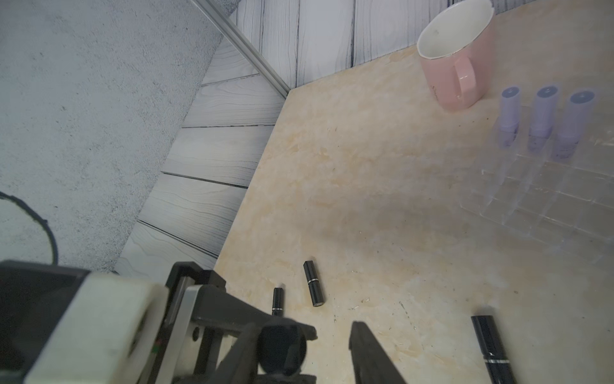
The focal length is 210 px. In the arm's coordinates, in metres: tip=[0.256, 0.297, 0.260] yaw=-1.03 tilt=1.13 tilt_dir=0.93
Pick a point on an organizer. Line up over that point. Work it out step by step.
Organizer: at (551, 199)
Going straight down, the gripper lands at: (433, 337)
Offset right in the image ≈ 0.153 m
Offset up in the image ≈ 0.124 m
Image right, in the arm's axes = (cos(yaw), sin(yaw)) = (cos(-1.03), sin(-1.03)) = (0.515, -0.857)
Image up, in the arm's axes = (-sin(yaw), cos(yaw)) = (0.857, 0.515)
Move = offset right × image right + offset up × image up = 0.153 × (0.515, -0.857) + 0.124 × (0.857, 0.515) = (0.185, -0.067) m
Goal = tip + move = (0.256, 0.297) + (0.185, -0.067) = (0.441, 0.230) m
Distance to move = √(0.185² + (-0.067)²) = 0.197 m
Lined up before the move (within 0.02 m)? 0.197 ≥ 0.02, so no
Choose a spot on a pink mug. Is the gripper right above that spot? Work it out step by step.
Pink mug: at (461, 26)
Going straight down, the gripper lands at: (433, 337)
Offset right in the image ≈ 0.145 m
Offset up in the image ≈ 0.340 m
Image right, in the arm's axes = (cos(yaw), sin(yaw)) = (cos(-1.03), sin(-1.03)) = (0.515, -0.857)
Image up, in the arm's axes = (-sin(yaw), cos(yaw)) = (0.857, 0.515)
Move = offset right × image right + offset up × image up = 0.145 × (0.515, -0.857) + 0.340 × (0.857, 0.515) = (0.366, 0.051) m
Goal = tip + move = (0.256, 0.297) + (0.366, 0.051) = (0.622, 0.348) m
Distance to move = √(0.366² + 0.051²) = 0.370 m
Lined up (within 0.02 m)? 0.370 ≥ 0.02, so no
